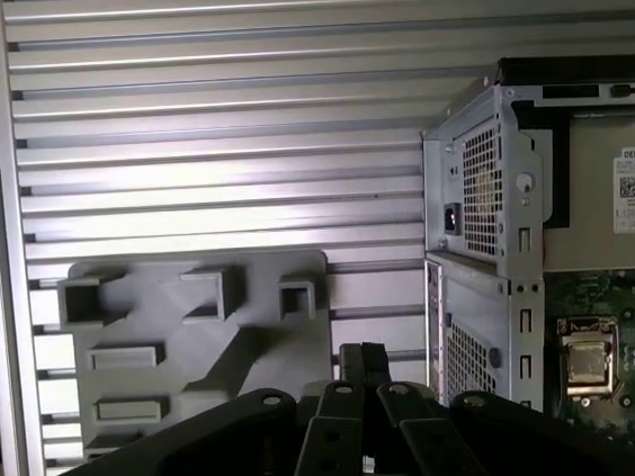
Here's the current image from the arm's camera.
(1) distance the surface at column 39, row 414 and the tray at column 190, row 317
(a) 0.086 m (b) 0.178 m (c) 0.124 m (d) 0.256 m
Solution: b
(2) distance camera the tray at column 190, row 317
(a) 0.346 m (b) 0.120 m (c) 0.071 m (d) 0.204 m
Solution: a
(3) At what distance from the camera does the surface at column 194, row 247 appear?
(a) 0.379 m (b) 0.672 m
Solution: a
